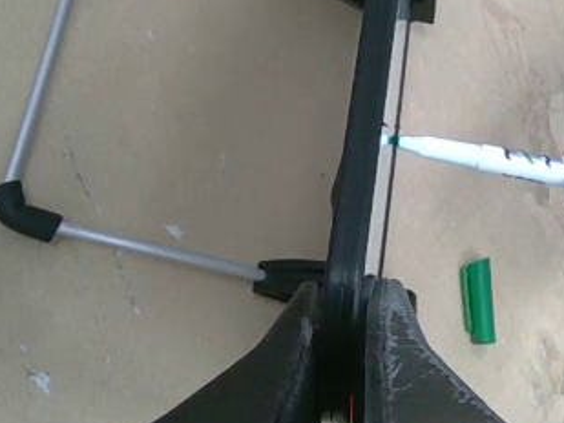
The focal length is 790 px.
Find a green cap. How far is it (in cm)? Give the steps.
Position in the image: (479, 268)
Edge pixels: (474, 262), (481, 344)
Span in pixels = sqrt((481 - 474)**2 + (344 - 262)**2) = 82 px
True span ~ 3.9 cm
Distance from the camera = focal length * true span / span in pixels = 790 * 3.9 / 82 = 37.6 cm
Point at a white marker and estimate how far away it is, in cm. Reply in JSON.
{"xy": [528, 166], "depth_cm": 27.9}
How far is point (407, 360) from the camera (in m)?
0.105
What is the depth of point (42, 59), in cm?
28.5
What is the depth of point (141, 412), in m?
0.275
